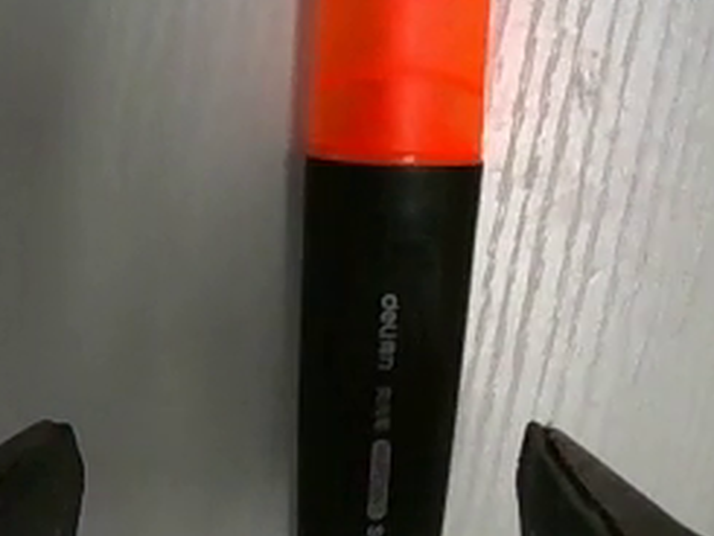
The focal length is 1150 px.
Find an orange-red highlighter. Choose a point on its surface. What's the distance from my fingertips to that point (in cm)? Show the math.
Where the fingertips would meet: pixel (296, 450), depth: about 14.9 cm
Orange-red highlighter: pixel (406, 7), depth: about 16.4 cm
Forward = object depth - fingertip depth = 16.4 - 14.9 = 1.5 cm
Right of the fingertips: about 1.5 cm
Down from the fingertips: about -6.2 cm
Distance = sqrt(forward^2 + right^2 + down^2) = sqrt(1.5^2 + 1.5^2 + (-6.2)^2) = 6.6 cm
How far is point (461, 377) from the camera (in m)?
0.195
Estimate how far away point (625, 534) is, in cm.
10.5
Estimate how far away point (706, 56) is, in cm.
18.5
